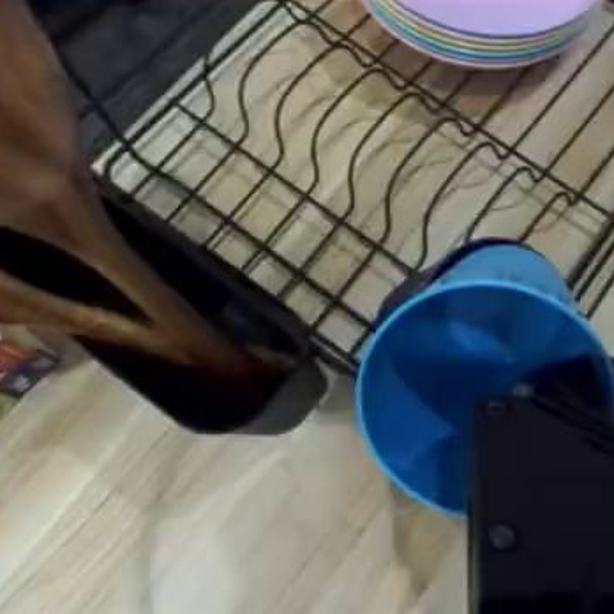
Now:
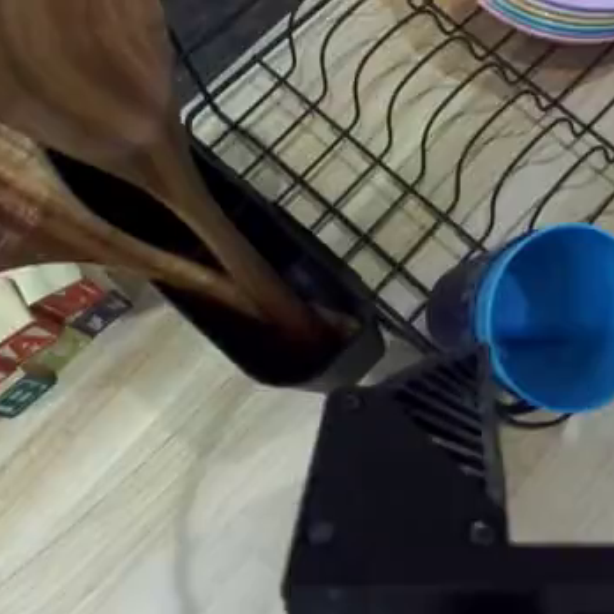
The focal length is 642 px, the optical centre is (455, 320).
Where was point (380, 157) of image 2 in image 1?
[308, 192]
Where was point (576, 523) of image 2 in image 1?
hidden
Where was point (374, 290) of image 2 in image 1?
[312, 325]
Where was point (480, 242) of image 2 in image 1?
[415, 269]
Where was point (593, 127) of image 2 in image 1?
[517, 149]
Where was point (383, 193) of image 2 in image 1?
[314, 227]
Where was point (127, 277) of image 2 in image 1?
[48, 334]
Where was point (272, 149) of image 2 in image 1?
[197, 191]
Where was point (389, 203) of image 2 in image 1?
[321, 237]
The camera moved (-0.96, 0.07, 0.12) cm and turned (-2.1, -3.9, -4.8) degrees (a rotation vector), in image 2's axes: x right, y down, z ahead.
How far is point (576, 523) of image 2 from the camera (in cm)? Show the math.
Same point in image 1: hidden, so can't triangulate
Depth by eye ~ 36.4 cm
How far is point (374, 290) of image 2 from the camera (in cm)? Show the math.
Same point in image 1: (312, 325)
Lens distortion: small
Corrected for the turn = (312, 325) rotated by (2.1, 3.9, 4.8) degrees = (358, 292)
Parallax in x = 358 - 374 = -16 px
Pixels from centre = 358 - 455 = -97 px
Depth = (focal length * move right - pixels from centre * move ahead) / parallax = (642 * (-0.96) - (-97) * 0.12) / (-16) = (-616.32 - (-11.64)) / (-16) = -604.68 / (-16) = 37.8 cm
